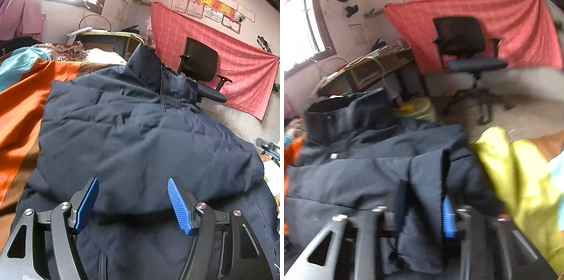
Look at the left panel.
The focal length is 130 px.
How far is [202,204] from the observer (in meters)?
0.072

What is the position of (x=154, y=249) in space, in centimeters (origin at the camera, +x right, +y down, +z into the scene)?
(1.9, 12.6, 11.3)

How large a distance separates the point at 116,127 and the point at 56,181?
0.101m

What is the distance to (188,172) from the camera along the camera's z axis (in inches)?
5.92

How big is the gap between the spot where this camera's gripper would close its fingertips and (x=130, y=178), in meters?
0.006

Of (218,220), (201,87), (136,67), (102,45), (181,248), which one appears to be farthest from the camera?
(201,87)

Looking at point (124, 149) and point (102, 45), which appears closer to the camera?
point (124, 149)

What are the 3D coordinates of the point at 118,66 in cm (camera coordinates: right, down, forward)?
(-4.6, -16.8, 26.4)

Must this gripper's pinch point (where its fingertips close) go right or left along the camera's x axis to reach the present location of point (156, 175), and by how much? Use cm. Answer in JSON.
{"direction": "right", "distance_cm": 2.6}

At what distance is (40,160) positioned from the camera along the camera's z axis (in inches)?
5.03

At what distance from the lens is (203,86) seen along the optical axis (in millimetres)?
1129

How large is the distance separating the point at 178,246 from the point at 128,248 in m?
0.062

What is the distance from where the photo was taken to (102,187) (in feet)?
0.414

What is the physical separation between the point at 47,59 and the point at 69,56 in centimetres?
18.1

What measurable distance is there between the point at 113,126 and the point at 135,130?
0.097ft

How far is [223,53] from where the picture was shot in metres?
1.105

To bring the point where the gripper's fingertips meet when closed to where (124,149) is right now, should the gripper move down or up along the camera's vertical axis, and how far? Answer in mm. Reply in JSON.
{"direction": "up", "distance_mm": 28}

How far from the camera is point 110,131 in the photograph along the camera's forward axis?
0.536 feet

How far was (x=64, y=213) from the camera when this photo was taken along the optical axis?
59mm

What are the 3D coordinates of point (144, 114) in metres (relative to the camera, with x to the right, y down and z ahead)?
(0.008, -0.040, 0.204)

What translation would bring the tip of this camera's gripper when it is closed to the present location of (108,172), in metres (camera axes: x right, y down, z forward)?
(-0.026, -0.005, 0.005)

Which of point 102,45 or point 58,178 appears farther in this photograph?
point 102,45

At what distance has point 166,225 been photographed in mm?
138

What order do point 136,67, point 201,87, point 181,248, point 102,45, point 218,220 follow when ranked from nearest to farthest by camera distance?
1. point 218,220
2. point 181,248
3. point 136,67
4. point 102,45
5. point 201,87

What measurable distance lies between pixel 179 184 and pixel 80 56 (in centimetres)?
59.2

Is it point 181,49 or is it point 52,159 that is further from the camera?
point 181,49
